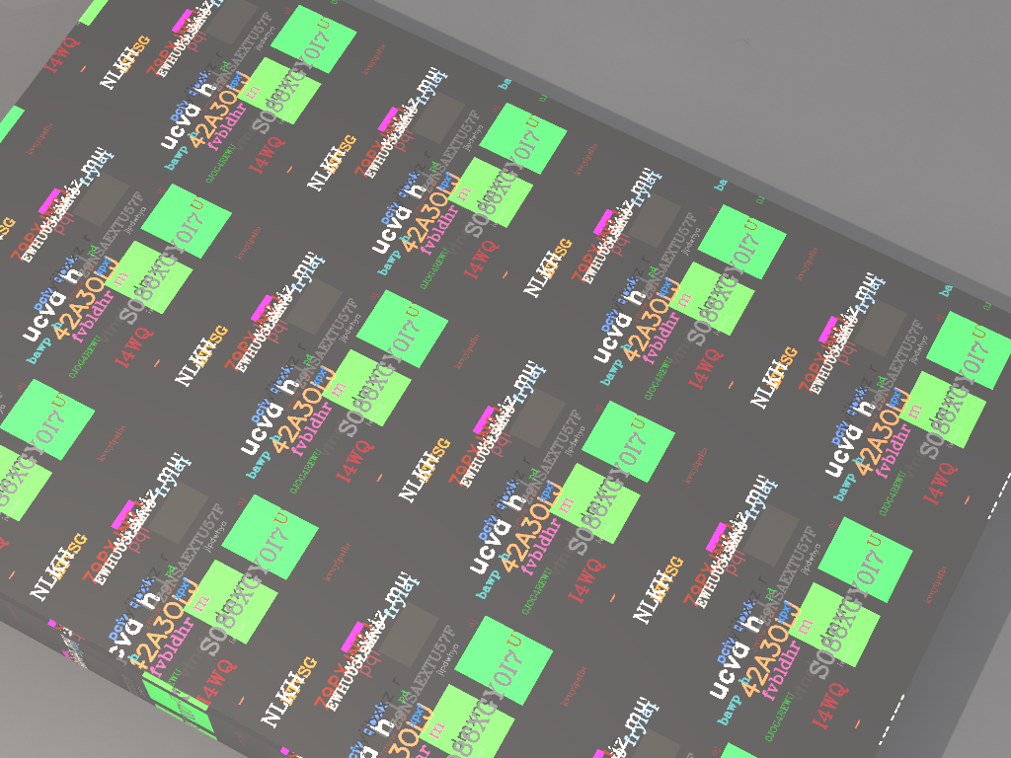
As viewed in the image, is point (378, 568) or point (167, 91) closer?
point (378, 568)

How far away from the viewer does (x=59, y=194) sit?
50.8cm

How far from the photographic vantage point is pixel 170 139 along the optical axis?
1.689 feet

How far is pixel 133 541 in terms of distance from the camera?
47.1cm

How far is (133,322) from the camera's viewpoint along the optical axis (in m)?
0.49

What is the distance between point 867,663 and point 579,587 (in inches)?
2.51

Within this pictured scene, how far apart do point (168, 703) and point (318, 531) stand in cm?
4.9

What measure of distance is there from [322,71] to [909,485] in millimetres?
172

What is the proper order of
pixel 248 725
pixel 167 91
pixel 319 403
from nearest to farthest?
pixel 248 725 < pixel 319 403 < pixel 167 91

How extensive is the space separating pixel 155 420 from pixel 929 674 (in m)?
0.18

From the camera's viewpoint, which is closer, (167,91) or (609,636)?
(609,636)

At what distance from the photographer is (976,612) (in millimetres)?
492

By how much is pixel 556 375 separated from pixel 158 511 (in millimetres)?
94

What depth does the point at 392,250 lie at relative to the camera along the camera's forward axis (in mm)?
503

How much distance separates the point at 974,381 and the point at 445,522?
0.12 m

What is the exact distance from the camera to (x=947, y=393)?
489 millimetres

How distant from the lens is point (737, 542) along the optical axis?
1.552 ft

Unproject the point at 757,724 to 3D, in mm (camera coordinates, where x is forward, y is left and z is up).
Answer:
(456, -53, -73)

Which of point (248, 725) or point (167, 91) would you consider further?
point (167, 91)

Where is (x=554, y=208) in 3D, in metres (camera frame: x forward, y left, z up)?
(0.508, -0.012, 0.040)

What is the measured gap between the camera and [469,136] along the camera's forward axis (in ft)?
1.69

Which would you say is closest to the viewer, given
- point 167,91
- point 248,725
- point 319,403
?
point 248,725

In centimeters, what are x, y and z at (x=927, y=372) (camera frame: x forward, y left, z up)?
(49.1, -9.6, 0.1)
